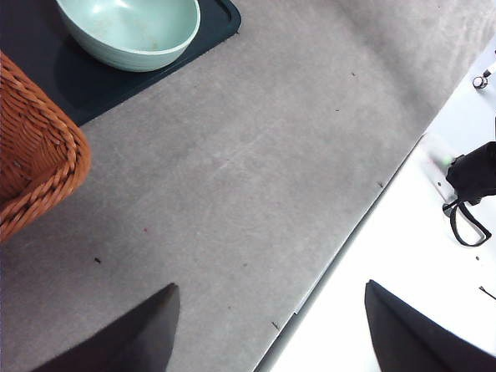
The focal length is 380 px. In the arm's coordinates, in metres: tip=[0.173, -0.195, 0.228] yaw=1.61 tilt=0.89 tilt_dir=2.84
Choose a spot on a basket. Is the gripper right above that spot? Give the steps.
Basket: at (33, 159)
Going straight down, the gripper lands at: (174, 352)
Offset right in the image ~ -0.121 m
Offset up in the image ~ 0.125 m
Image right, in the arm's axes = (cos(yaw), sin(yaw)) = (cos(1.61), sin(1.61)) = (-0.039, 0.999)
Image up, in the arm's axes = (-sin(yaw), cos(yaw)) = (-0.999, -0.039)
Move = offset right * image right + offset up * image up = -0.121 * (-0.039, 0.999) + 0.125 * (-0.999, -0.039) = (-0.120, -0.126) m
Goal = tip + move = (0.173, -0.195) + (-0.120, -0.126) = (0.053, -0.321) m
Length of the move = sqrt((-0.120)**2 + (-0.126)**2) = 0.174 m
Lined up (within 0.02 m)? 0.174 >= 0.02, so no
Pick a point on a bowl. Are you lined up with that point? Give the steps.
Bowl: at (129, 29)
Going straight down, the gripper lands at: (174, 352)
Offset right in the image ~ -0.079 m
Offset up in the image ~ 0.295 m
Image right, in the arm's axes = (cos(yaw), sin(yaw)) = (cos(1.61), sin(1.61)) = (-0.039, 0.999)
Image up, in the arm's axes = (-sin(yaw), cos(yaw)) = (-0.999, -0.039)
Move = offset right * image right + offset up * image up = -0.079 * (-0.039, 0.999) + 0.295 * (-0.999, -0.039) = (-0.292, -0.090) m
Goal = tip + move = (0.173, -0.195) + (-0.292, -0.090) = (-0.119, -0.285) m
Length of the move = sqrt((-0.292)**2 + (-0.090)**2) = 0.306 m
Lined up (within 0.02 m)? 0.306 >= 0.02, so no
